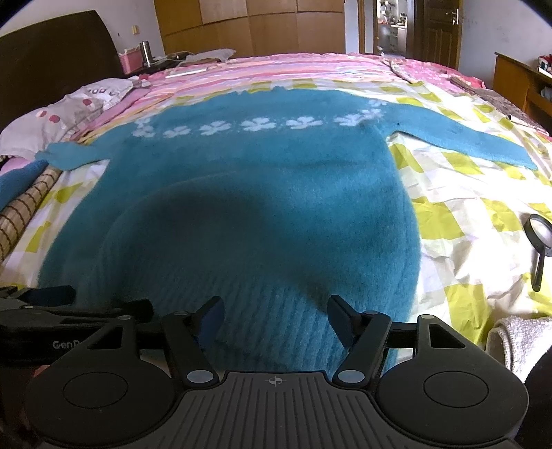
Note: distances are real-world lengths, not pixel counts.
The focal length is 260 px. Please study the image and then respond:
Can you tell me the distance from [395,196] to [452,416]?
0.217m

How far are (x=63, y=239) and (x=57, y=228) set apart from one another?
0.221 ft

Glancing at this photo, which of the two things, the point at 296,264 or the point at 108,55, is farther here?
the point at 108,55

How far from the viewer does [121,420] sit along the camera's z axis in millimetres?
36

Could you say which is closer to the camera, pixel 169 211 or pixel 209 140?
pixel 169 211

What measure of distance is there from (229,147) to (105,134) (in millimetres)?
357

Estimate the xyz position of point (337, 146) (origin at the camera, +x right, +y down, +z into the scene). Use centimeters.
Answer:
(7.6, -11.5, 30.2)

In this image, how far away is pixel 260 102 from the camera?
1.443 feet

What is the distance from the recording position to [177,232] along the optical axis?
0.214 m

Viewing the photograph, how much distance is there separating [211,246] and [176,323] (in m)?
0.129

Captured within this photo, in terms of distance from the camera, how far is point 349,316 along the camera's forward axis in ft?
0.324

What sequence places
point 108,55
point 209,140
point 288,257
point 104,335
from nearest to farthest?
point 104,335, point 288,257, point 209,140, point 108,55

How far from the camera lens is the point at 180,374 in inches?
2.20

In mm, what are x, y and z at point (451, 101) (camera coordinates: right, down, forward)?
(441, -348, 473)

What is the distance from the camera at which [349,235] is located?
0.661 feet

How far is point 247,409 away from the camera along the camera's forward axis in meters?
0.046

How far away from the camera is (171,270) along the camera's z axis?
0.643 ft

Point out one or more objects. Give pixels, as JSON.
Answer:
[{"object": "magnifying glass", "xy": [540, 242]}, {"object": "white towel", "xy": [521, 342]}]
